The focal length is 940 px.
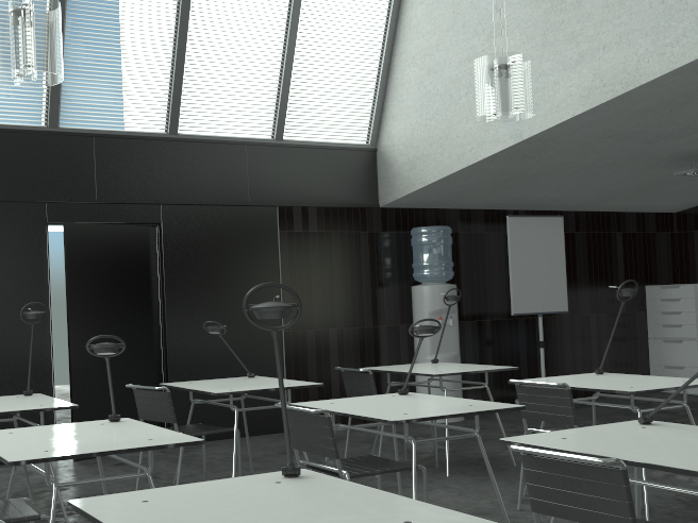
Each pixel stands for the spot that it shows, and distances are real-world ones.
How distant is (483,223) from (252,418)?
3107 mm

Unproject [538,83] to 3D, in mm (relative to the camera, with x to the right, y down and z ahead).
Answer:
(1389, -1306, 7052)

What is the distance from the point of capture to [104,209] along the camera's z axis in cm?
742

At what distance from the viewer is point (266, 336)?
811cm

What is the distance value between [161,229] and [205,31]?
1660 mm

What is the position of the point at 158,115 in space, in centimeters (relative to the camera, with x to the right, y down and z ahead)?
(-157, -120, 770)

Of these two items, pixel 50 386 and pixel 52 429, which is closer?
pixel 52 429

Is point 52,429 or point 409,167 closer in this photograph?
point 52,429

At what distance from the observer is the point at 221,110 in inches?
312

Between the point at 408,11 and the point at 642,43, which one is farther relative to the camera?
the point at 408,11

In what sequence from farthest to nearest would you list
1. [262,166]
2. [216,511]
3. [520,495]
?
[262,166] → [520,495] → [216,511]

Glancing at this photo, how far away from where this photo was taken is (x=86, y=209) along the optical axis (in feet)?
24.1

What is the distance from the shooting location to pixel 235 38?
787 centimetres

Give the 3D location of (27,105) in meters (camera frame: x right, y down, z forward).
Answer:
(-2.46, -1.19, 7.13)

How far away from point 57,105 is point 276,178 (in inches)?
77.7

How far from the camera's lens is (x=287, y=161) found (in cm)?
832

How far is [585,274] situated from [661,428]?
697cm

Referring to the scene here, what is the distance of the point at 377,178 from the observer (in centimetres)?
881

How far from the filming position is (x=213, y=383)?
583cm

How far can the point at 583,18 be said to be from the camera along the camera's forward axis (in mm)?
6697

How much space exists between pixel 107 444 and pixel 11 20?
2.09 m

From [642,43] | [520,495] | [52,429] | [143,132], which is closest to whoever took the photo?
[52,429]

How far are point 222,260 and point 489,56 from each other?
122 inches
